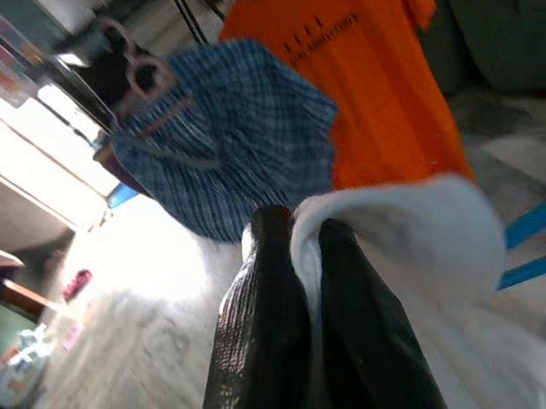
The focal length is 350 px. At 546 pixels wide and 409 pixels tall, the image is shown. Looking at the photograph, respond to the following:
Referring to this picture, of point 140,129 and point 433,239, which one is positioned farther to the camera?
point 140,129

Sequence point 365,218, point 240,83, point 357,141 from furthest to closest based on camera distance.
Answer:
point 357,141 → point 240,83 → point 365,218

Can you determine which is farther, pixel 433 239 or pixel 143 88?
pixel 143 88

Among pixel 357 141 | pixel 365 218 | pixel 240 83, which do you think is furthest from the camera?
pixel 357 141

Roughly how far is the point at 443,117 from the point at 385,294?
0.85 metres

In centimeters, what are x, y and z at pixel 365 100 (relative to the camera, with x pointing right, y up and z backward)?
(20.6, 23.8, -78.8)

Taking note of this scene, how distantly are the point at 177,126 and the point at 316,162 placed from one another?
287 millimetres

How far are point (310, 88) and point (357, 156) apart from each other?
0.32 meters

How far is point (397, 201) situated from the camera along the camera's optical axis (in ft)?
0.28

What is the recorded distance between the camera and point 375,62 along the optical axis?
74.5 cm

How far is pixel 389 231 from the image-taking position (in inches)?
3.40

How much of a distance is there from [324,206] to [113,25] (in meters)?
0.63

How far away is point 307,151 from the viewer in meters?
0.67

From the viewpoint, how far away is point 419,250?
0.297 ft

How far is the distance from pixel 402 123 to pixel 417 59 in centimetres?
14.7

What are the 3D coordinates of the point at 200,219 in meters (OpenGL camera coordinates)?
(-0.166, -0.033, -0.764)

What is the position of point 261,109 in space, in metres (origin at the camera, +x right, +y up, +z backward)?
(-0.025, 0.172, -0.630)

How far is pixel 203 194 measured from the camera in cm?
74.0

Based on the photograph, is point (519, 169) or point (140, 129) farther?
point (519, 169)

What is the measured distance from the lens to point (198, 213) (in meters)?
0.76

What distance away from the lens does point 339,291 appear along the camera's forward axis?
0.198 ft

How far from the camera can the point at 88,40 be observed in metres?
0.55

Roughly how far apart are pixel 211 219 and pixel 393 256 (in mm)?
693
